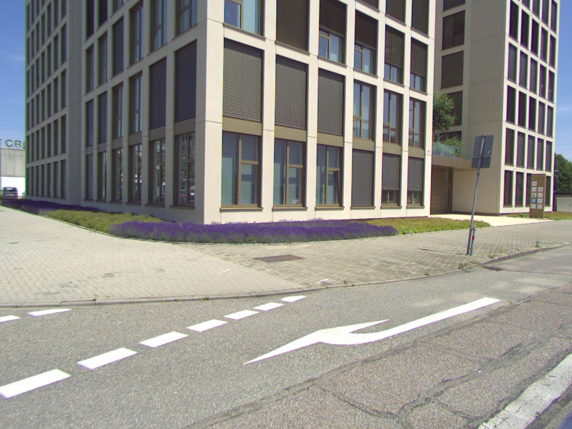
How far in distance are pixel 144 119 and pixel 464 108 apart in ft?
95.6

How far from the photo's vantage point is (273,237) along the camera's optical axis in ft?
41.3

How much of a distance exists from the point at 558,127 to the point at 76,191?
157 feet

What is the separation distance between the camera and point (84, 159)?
27248 mm

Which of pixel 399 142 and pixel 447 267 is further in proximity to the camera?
pixel 399 142

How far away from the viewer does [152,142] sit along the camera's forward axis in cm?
1947

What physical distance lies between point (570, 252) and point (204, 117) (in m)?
13.4

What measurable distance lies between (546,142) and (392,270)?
41032 millimetres

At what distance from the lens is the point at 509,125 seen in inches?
1382

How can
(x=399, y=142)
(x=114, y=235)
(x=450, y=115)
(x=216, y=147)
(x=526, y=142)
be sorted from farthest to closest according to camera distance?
(x=526, y=142) → (x=450, y=115) → (x=399, y=142) → (x=216, y=147) → (x=114, y=235)

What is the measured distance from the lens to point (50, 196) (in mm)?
34932

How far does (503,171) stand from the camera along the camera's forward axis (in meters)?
34.4

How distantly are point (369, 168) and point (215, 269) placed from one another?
1544 cm

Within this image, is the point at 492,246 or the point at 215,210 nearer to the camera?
the point at 492,246

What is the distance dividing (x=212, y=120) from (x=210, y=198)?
9.53 ft

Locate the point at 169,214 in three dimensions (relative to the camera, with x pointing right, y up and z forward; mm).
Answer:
(-5100, 0, 17409)

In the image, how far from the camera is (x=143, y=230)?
12.3 meters

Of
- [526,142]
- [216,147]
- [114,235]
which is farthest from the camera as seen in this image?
[526,142]

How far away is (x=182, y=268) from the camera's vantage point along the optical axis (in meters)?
8.49

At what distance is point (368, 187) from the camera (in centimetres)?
2237

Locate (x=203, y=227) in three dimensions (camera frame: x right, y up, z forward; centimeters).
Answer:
(-262, -38, 1255)

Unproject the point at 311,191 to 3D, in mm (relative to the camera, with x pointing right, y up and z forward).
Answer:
(1209, 1062, 19125)

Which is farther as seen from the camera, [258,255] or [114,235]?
[114,235]
